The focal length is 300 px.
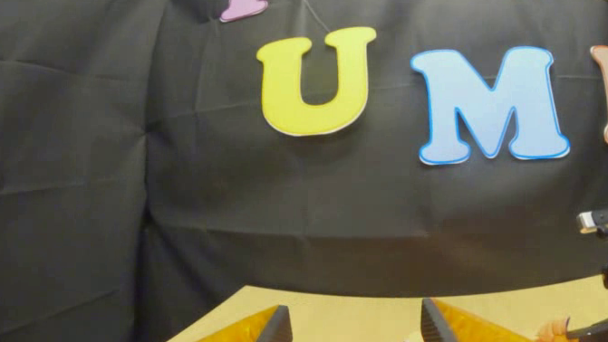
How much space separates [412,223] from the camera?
624mm

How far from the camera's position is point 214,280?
2.739 ft

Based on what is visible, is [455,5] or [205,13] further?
[205,13]

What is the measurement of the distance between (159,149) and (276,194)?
1.635 ft

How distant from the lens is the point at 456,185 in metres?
0.589

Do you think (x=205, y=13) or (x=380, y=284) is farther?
(x=205, y=13)

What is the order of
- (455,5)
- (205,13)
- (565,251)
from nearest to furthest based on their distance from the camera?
1. (565,251)
2. (455,5)
3. (205,13)

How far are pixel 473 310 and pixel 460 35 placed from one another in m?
0.763

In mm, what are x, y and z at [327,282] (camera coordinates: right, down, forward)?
(53, 329, 700)

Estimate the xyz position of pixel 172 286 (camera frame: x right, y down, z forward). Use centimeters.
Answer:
(-49.4, 46.3, 90.1)

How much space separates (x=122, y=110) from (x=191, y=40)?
38.9cm

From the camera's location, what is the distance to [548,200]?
493 millimetres

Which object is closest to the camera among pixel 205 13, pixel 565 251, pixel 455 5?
pixel 565 251

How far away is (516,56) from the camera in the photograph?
20.21 inches

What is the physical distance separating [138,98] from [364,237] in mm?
1002

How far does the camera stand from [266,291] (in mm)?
745

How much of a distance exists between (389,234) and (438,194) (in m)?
0.159

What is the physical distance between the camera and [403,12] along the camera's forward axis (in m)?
0.662

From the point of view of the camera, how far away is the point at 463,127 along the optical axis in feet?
1.907

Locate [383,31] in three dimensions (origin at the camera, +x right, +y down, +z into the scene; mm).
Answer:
(203, -440, 689)

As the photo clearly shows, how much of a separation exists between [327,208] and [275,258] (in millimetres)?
219

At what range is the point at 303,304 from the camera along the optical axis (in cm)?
65.5

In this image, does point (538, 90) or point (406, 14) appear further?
point (406, 14)
